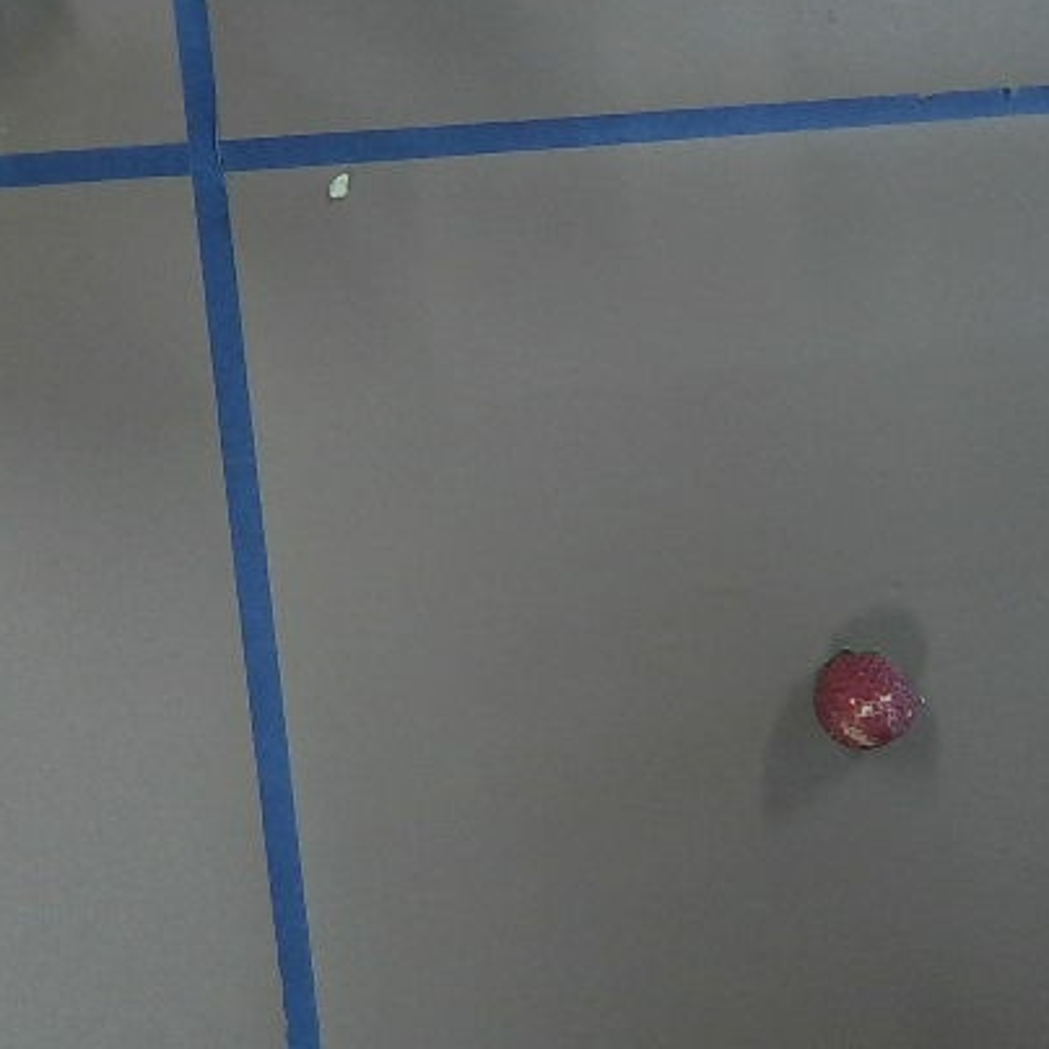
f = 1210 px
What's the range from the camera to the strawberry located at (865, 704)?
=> 370 mm
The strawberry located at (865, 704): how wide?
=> 31 mm
